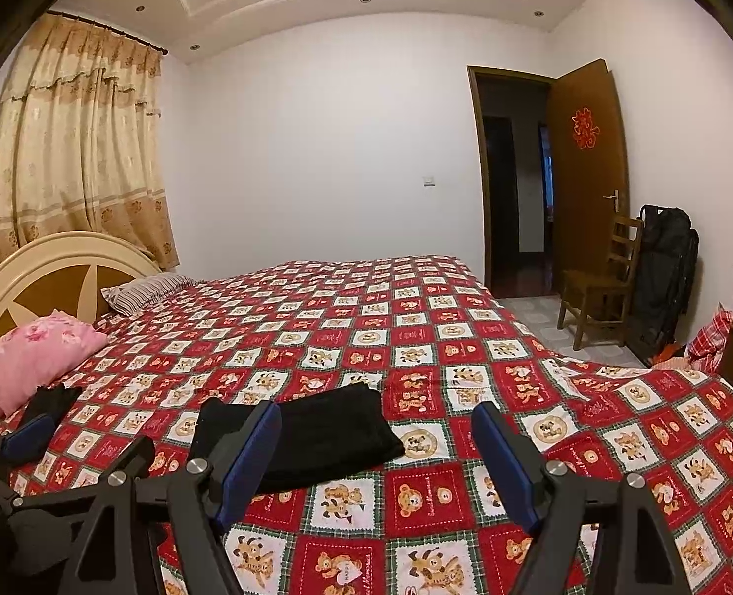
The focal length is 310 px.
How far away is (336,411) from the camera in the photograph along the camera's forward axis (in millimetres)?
429

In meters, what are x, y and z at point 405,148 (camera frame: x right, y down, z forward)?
(0.284, -1.148, 2.119)

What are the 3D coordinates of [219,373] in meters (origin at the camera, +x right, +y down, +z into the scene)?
(-0.318, 0.157, 0.589)

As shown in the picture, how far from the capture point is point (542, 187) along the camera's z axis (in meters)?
3.44

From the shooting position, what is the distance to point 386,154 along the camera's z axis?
2131 mm

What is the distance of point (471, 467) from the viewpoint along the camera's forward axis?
30.7 cm

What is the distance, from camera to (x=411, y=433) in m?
0.38

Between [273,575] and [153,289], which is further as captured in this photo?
[153,289]

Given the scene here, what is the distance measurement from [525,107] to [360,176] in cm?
256.0

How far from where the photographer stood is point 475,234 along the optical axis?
2310 mm

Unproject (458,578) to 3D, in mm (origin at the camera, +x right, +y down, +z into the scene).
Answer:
(82, 252, 177)

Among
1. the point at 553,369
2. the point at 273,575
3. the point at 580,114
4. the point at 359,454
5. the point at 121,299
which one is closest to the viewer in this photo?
the point at 273,575

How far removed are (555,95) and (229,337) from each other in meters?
2.96

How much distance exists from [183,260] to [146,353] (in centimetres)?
164.6

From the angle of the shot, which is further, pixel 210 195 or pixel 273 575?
pixel 210 195

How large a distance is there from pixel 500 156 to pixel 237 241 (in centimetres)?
314.3

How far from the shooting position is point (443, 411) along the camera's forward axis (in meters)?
0.42

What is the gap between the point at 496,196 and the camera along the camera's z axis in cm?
341.5

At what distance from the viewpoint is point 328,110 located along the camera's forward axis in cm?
201.2

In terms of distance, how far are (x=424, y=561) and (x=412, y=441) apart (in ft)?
0.57

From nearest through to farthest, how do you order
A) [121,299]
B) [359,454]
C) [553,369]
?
[359,454]
[553,369]
[121,299]

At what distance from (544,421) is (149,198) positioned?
2348mm

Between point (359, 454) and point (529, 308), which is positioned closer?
point (359, 454)
